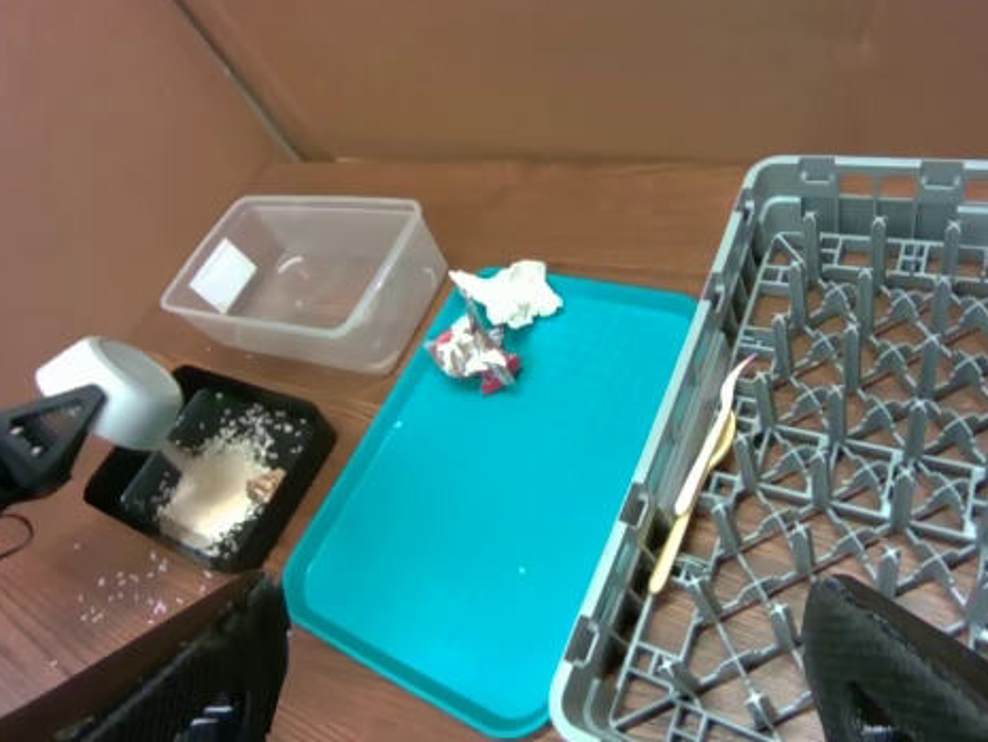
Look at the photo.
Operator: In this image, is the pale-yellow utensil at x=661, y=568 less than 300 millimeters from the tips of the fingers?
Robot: No.
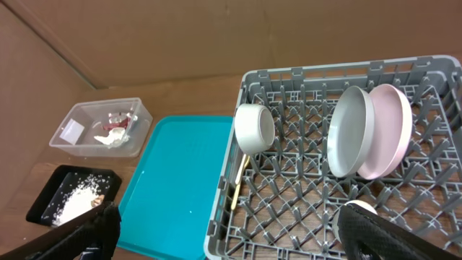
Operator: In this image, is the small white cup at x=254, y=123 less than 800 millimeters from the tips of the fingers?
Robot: Yes.
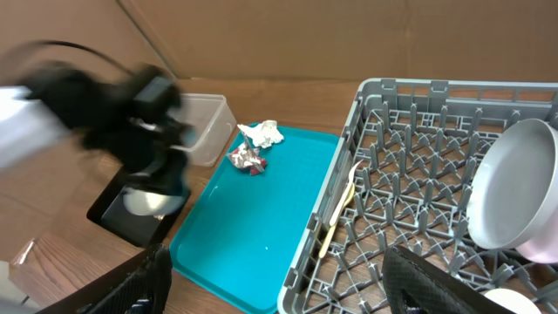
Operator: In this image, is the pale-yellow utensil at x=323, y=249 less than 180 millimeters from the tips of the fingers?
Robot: No.
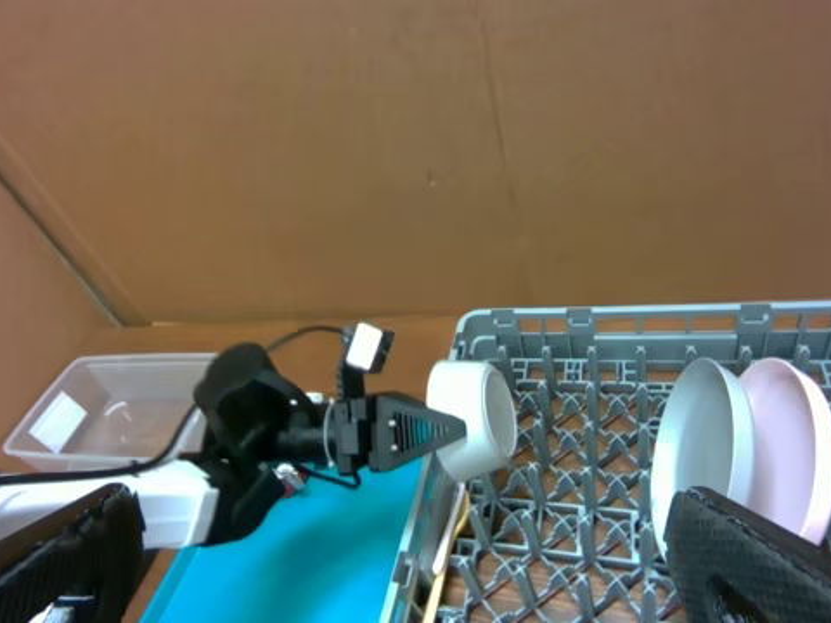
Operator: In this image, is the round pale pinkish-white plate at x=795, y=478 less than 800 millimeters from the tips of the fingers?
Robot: Yes.
